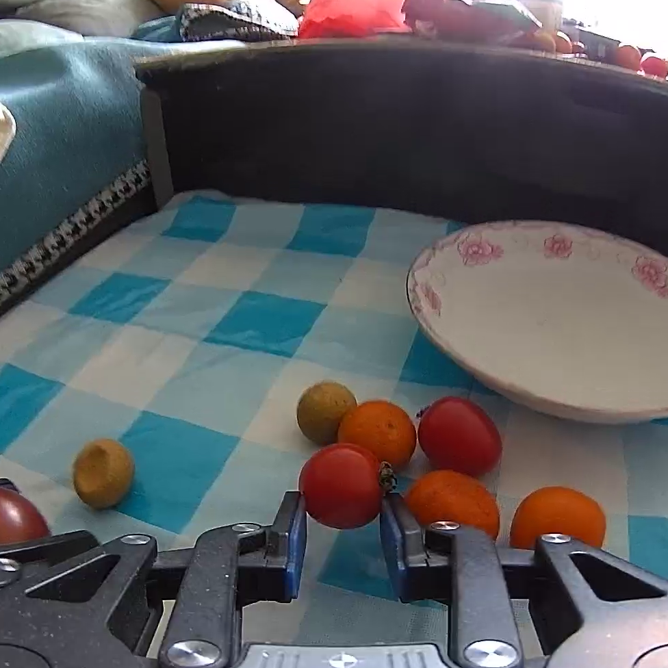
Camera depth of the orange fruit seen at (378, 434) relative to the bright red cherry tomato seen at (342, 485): farther.
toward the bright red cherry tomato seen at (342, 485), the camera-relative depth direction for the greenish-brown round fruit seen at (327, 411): closer
